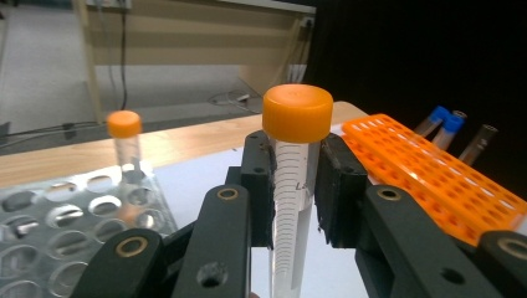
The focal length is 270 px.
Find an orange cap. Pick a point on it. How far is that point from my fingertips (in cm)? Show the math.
Where the fingertips would meet: at (287, 153), depth: about 11.2 cm
Orange cap: at (297, 103), depth: about 8.5 cm
Forward = object depth - fingertip depth = 8.5 - 11.2 = -2.7 cm
Right of the fingertips: about 0.1 cm
Down from the fingertips: about -1.6 cm
Distance = sqrt(forward^2 + right^2 + down^2) = sqrt((-2.7)^2 + 0.1^2 + (-1.6)^2) = 3.1 cm
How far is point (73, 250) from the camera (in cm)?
15.9
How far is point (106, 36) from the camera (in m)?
1.237
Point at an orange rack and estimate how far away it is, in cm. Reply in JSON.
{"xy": [471, 206], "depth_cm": 32.4}
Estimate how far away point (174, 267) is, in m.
0.065
